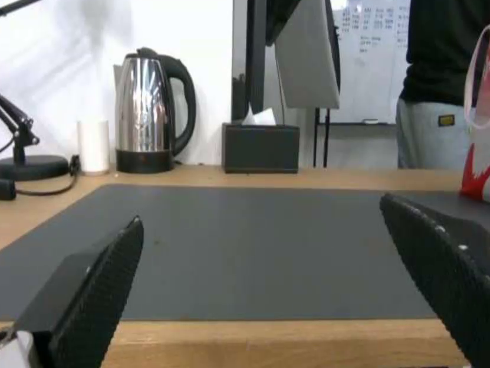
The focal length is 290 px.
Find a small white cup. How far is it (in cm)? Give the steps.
Position in the image: (94, 146)
Edge pixels: (78, 146), (109, 144)
Span in the image = √((109 - 78)² + (146 - 144)²) = 31 px
Real span ≈ 6.8 cm
Distance from the camera = focal length × real span / span in the image = 290 × 6.8 / 31 = 63.6 cm
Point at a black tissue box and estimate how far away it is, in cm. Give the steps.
Position in the image: (260, 148)
Edge pixels: (222, 147), (299, 149)
Span in the image = √((299 - 222)² + (149 - 147)²) = 77 px
Real span ≈ 20.5 cm
Distance from the camera = focal length × real span / span in the image = 290 × 20.5 / 77 = 77.2 cm
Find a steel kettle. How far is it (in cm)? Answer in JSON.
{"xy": [151, 111], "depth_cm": 68.8}
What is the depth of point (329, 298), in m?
0.244
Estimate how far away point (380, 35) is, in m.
2.562
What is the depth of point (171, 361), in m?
0.190
